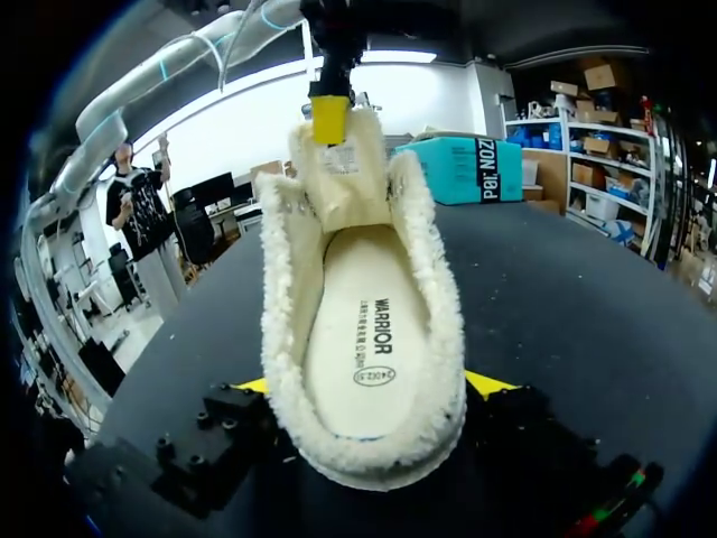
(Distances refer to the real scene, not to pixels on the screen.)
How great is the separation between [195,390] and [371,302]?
0.136 meters

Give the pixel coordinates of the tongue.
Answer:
(337, 185)

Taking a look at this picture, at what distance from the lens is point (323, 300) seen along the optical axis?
13.5 cm

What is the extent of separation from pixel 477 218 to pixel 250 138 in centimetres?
341.8

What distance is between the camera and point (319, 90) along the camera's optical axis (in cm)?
9.6

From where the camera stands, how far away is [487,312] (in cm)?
15.0

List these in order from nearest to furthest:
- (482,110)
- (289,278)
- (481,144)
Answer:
1. (289,278)
2. (481,144)
3. (482,110)

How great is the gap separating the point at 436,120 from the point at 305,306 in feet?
12.879

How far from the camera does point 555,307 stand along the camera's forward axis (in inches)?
5.44

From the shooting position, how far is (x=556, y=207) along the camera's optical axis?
152.0 centimetres

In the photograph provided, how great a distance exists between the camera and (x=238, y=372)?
0.129 metres

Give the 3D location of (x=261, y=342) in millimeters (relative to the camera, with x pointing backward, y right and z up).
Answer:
(-154, -82, -41)

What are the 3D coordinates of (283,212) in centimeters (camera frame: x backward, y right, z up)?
(-10.5, -4.4, 3.6)

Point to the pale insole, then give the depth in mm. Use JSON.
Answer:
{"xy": [364, 330], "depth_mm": 113}

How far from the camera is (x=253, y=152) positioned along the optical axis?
254.6 centimetres

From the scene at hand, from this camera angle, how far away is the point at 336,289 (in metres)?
0.144

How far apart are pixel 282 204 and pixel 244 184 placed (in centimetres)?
323.1

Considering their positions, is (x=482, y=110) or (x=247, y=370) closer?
(x=247, y=370)

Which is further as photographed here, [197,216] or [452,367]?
[197,216]
